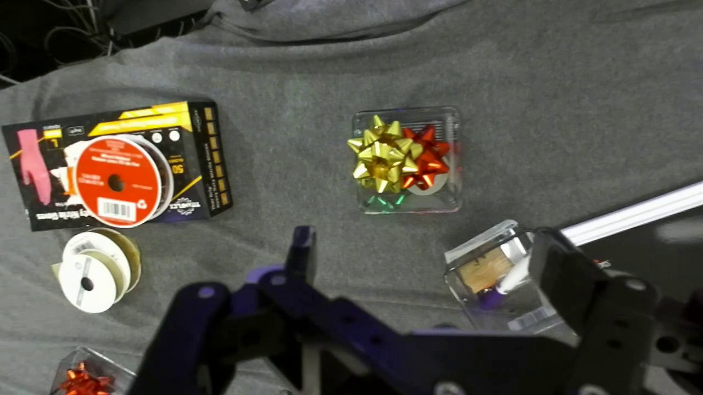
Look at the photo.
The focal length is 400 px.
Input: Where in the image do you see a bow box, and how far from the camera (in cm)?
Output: 455,192, 46.2 cm
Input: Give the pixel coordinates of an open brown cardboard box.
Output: Not in frame
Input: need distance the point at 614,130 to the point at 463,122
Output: Roughly 15.5 cm
